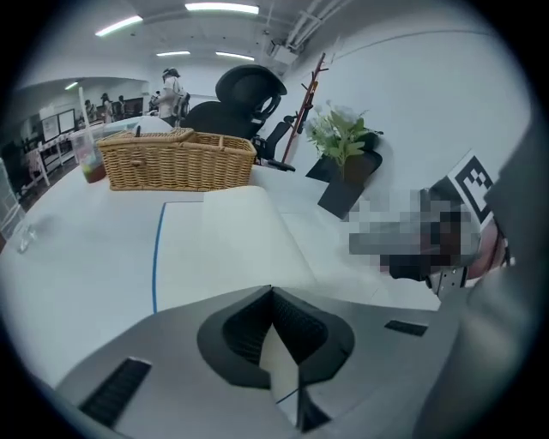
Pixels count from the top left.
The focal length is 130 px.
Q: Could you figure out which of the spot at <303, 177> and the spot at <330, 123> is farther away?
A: spot at <303, 177>
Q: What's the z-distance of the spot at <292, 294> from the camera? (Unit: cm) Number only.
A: 9.1
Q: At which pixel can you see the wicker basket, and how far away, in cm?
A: <176, 159>, 17.3cm
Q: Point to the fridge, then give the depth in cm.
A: not in frame
